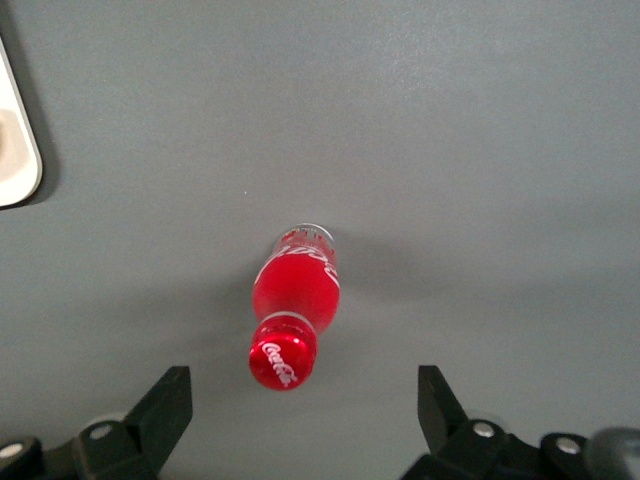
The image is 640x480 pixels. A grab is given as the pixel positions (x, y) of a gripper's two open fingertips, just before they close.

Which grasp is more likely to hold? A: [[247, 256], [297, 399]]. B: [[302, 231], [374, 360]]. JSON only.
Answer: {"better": "A", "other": "slips"}

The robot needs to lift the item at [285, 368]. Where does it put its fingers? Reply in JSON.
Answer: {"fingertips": [[233, 320], [337, 335]]}

